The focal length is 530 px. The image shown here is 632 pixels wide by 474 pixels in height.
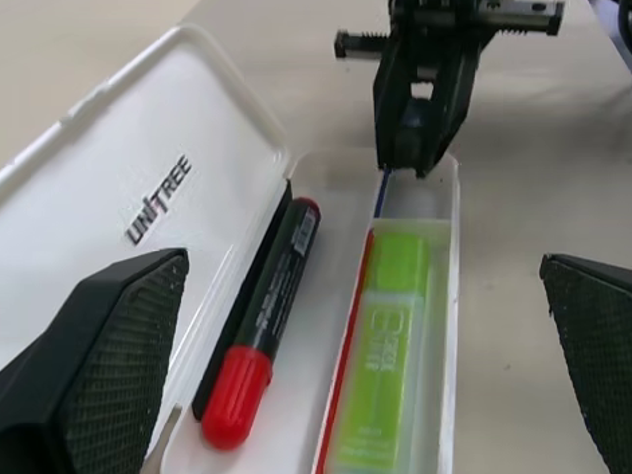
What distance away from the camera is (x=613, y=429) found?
0.075 m

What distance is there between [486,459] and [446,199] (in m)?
0.136

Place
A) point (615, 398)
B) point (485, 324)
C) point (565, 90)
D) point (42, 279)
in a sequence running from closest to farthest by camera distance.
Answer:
1. point (615, 398)
2. point (42, 279)
3. point (485, 324)
4. point (565, 90)

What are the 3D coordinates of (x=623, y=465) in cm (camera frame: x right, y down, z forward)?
(4.3, 3.2, 7.3)

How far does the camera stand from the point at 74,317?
7.0 centimetres

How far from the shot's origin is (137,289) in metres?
0.079

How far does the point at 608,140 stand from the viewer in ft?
0.988

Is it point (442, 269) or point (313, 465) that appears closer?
point (313, 465)

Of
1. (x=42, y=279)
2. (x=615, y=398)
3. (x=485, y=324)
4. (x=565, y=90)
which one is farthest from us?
(x=565, y=90)

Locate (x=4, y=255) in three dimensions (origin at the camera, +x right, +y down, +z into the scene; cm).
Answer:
(-9.7, 0.6, 16.6)

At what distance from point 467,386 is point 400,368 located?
0.027 metres

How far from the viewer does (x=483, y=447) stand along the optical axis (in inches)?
7.02

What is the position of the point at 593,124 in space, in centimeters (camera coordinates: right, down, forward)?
(16.9, -6.9, 31.5)

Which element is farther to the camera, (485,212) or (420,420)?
(485,212)

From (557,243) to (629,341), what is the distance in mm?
186

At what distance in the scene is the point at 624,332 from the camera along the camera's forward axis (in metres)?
0.073

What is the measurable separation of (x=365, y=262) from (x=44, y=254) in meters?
0.126

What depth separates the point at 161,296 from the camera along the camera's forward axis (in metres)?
0.089

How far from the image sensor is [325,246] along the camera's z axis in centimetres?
26.3

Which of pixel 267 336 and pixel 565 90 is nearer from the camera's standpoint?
pixel 267 336

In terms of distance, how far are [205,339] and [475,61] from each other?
0.570 ft

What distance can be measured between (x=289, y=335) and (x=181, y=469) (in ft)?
0.220

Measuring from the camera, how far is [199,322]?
22.2 centimetres
